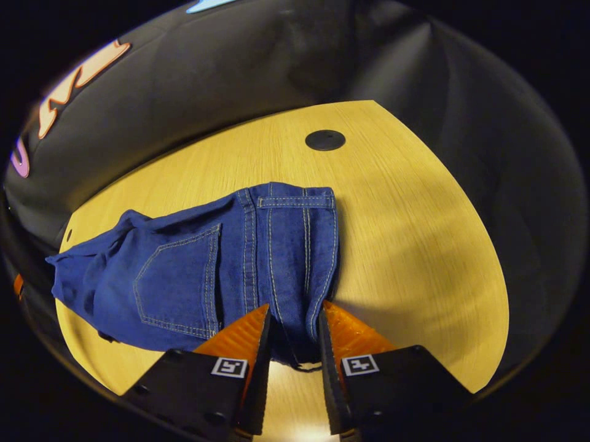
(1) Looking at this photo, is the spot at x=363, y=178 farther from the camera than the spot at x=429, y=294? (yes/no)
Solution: yes
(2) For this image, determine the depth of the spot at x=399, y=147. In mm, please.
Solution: Depth: 238 mm.
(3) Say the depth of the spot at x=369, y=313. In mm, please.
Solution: I'd estimate 144 mm.
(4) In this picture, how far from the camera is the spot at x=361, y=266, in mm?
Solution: Close to 168 mm.
